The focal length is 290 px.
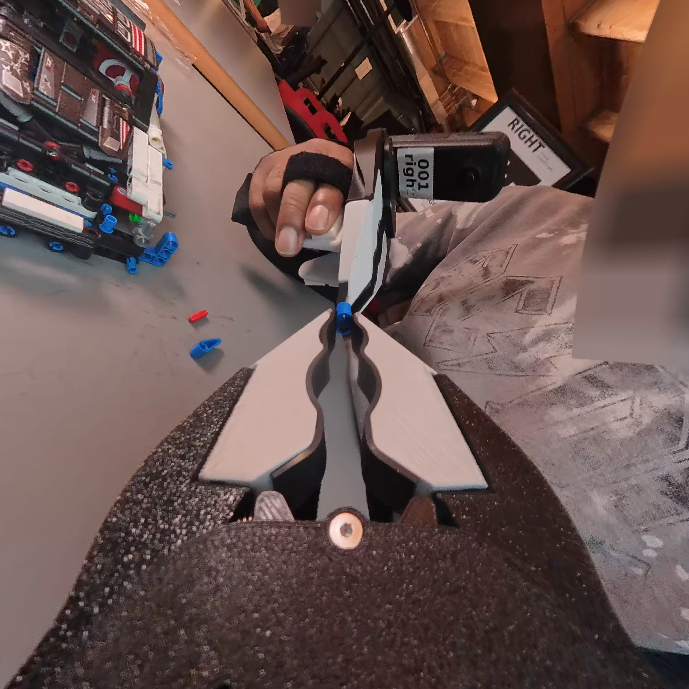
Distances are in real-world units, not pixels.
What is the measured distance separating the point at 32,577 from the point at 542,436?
0.846 feet

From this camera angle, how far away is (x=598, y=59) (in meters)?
3.24

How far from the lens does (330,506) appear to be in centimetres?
19.2

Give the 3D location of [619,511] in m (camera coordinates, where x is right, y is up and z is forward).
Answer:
(0.164, -0.100, 0.172)

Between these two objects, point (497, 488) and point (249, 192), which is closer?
point (497, 488)

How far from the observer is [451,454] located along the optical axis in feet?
0.23

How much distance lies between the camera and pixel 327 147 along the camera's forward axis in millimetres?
209

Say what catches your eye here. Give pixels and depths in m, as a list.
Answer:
- grey desk (74,410): 0.117 m
- loose red pin (197,315): 0.188 m

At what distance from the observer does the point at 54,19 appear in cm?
16.0

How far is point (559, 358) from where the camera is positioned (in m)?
0.22

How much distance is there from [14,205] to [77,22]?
0.430 feet

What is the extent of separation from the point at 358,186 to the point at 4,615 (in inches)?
8.44

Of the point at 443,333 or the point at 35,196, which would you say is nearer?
the point at 35,196

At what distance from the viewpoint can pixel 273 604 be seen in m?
0.04

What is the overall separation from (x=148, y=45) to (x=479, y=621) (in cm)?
32.6

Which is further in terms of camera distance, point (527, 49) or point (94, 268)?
point (527, 49)

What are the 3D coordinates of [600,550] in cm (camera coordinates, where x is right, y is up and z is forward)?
(15.4, -12.4, 17.4)

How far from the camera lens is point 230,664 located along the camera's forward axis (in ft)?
0.12
